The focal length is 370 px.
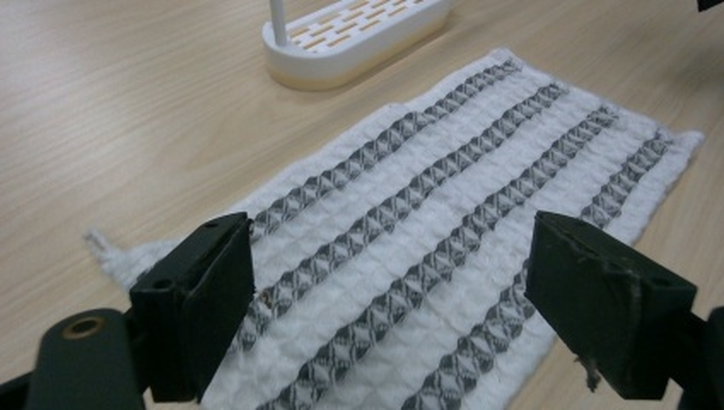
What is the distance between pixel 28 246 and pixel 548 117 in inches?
11.23

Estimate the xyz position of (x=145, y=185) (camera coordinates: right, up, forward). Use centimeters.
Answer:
(-11.0, 1.0, 18.8)

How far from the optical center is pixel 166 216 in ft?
0.58

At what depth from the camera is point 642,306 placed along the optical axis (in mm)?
62

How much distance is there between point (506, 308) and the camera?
0.504ft

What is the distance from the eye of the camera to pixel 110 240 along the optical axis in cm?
16.8

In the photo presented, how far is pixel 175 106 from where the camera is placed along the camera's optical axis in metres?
0.23

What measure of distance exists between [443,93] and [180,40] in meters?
0.20

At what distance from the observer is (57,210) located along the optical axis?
17.6 cm

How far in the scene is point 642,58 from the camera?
28.3 cm

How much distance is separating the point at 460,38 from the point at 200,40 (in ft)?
0.65

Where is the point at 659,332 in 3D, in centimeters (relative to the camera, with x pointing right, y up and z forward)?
(5.1, -2.2, 6.2)

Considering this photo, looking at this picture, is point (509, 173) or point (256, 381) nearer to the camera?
point (256, 381)

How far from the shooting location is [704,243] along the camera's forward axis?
179mm

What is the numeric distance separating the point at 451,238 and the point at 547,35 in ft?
0.74

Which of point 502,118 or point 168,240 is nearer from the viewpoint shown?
point 168,240

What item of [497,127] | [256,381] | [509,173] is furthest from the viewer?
[497,127]

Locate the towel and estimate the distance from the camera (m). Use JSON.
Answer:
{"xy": [444, 187], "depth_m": 0.194}
